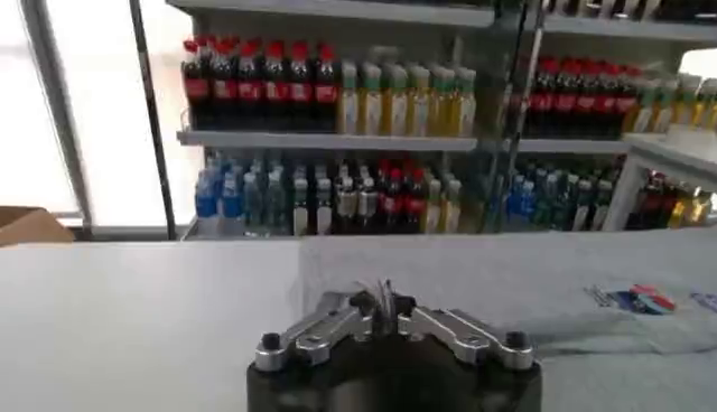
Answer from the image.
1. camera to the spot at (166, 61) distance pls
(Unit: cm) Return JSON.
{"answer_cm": 153.8}
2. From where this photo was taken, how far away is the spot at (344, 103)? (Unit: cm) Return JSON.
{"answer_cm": 107.9}
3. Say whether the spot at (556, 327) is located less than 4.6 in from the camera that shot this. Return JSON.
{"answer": false}
